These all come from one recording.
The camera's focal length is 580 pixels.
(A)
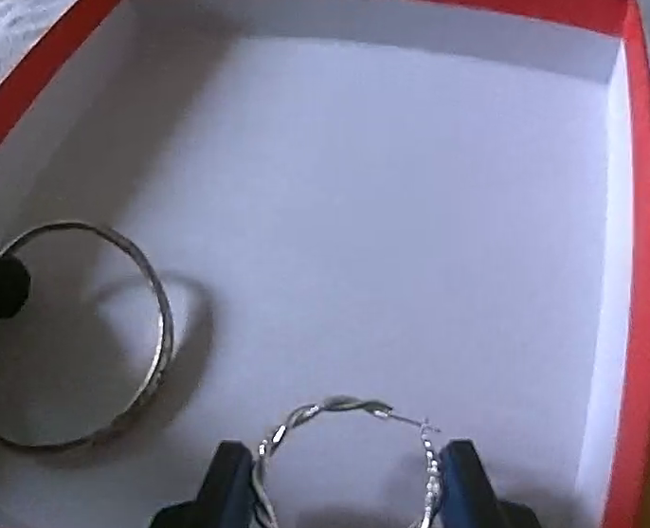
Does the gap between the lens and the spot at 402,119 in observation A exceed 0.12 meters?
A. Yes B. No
A
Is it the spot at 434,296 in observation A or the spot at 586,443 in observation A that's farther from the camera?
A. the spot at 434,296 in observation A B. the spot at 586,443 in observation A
A
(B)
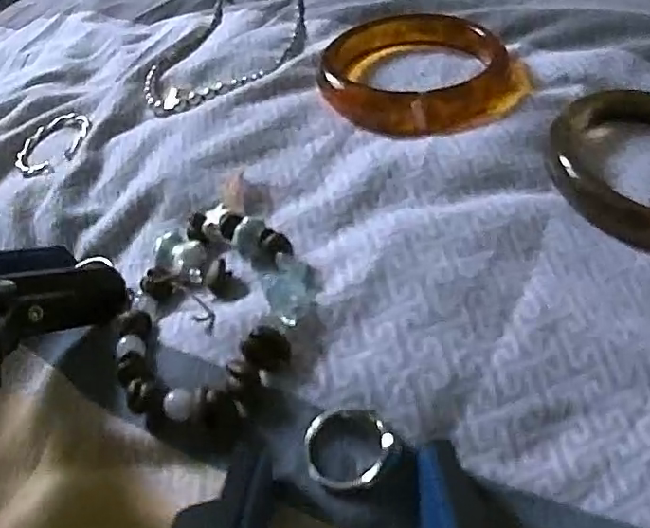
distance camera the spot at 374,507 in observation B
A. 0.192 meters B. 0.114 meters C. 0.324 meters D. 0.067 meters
B
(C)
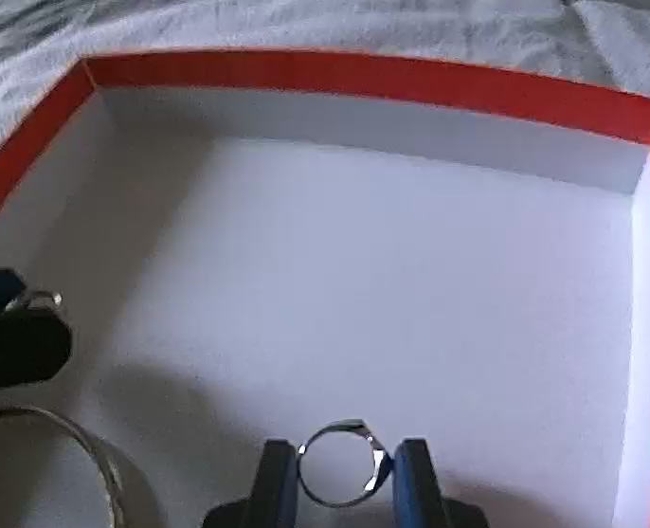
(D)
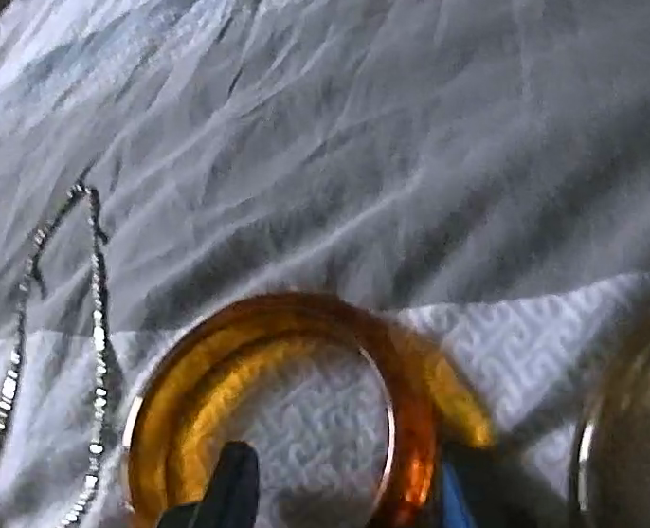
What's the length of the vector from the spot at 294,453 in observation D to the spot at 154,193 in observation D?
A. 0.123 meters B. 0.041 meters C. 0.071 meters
A
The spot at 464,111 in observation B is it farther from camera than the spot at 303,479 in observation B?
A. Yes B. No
A
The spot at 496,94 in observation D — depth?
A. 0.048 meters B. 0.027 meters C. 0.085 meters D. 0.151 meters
D
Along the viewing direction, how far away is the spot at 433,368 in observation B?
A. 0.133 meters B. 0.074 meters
A
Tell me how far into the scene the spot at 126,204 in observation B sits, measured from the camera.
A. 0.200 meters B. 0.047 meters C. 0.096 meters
A
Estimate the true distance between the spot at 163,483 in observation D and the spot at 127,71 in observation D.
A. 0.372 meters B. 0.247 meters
B
